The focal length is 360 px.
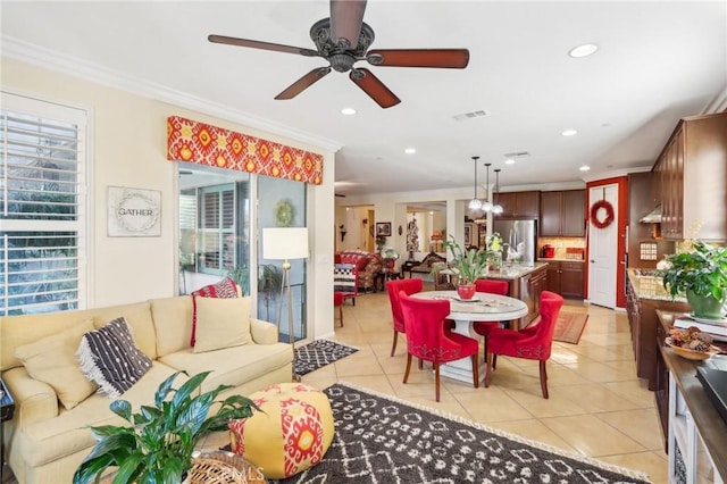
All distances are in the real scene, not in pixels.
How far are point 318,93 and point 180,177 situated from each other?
1525mm

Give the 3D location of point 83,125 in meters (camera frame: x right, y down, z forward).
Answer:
(-2.13, -0.89, 2.72)

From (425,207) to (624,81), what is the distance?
9931 millimetres

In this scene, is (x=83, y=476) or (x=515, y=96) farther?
(x=515, y=96)

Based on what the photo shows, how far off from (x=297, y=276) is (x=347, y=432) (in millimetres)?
2395

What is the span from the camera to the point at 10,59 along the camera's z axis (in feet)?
7.85

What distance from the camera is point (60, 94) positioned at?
8.57 ft

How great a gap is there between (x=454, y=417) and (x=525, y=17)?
2783mm

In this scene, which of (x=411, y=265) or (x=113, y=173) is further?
(x=411, y=265)

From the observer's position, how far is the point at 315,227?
468 cm

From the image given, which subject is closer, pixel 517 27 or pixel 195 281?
pixel 517 27

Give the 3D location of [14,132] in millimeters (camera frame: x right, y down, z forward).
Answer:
(-2367, -743, 2422)

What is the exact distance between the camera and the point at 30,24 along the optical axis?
2.17 metres

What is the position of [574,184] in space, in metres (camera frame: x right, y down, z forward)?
(4.80, -1.31, 8.13)

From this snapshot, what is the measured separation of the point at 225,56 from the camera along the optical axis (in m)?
2.49

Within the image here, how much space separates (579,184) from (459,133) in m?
5.26

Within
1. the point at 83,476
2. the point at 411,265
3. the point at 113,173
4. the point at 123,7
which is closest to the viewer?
the point at 83,476

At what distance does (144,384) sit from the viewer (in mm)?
2352

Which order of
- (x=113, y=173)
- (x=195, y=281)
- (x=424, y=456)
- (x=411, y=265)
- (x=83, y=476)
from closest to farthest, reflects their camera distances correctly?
(x=83, y=476) → (x=424, y=456) → (x=113, y=173) → (x=195, y=281) → (x=411, y=265)

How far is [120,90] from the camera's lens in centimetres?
289

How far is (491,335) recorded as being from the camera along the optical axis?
343cm

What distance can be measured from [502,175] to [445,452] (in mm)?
6129

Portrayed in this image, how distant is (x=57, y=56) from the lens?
251 centimetres
